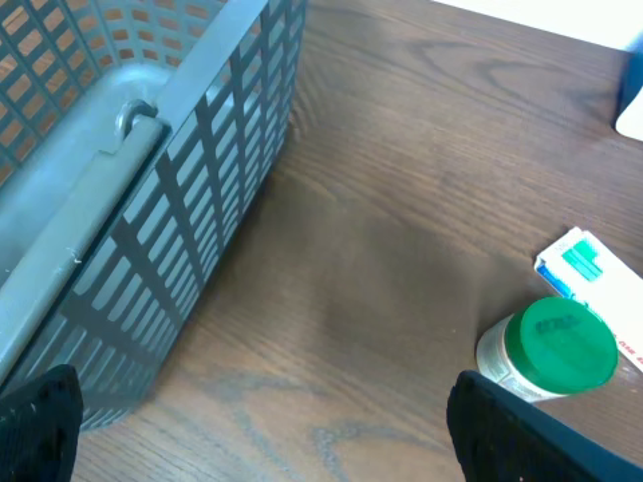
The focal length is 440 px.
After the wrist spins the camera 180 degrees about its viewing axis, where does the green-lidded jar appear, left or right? Left
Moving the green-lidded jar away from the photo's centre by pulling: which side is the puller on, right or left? Right
